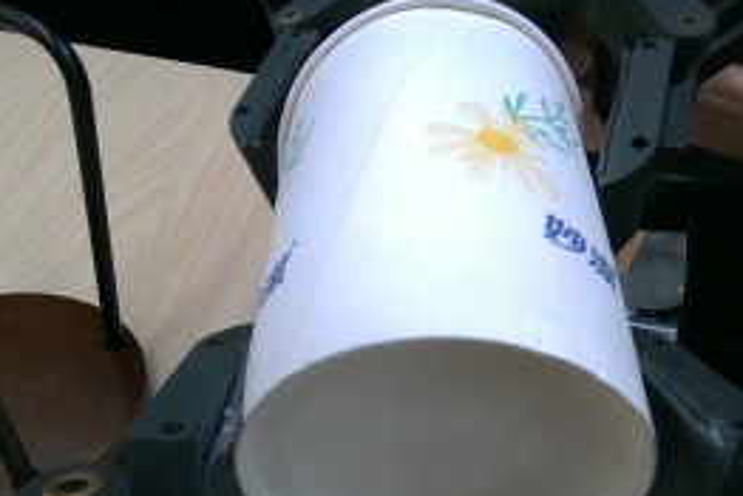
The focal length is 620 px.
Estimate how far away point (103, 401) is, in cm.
22.1
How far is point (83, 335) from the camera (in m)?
0.243
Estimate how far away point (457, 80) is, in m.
0.086
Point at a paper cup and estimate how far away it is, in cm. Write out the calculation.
Position in the image: (449, 446)
Edges: (255, 330), (610, 252)
Apparent size = √((610 - 255)² + (330 - 252)²) = 363 px
Physical size ≈ 4.5 cm
Depth = focal length × physical size / apparent size = 620 × 4.5 / 363 = 7.7 cm
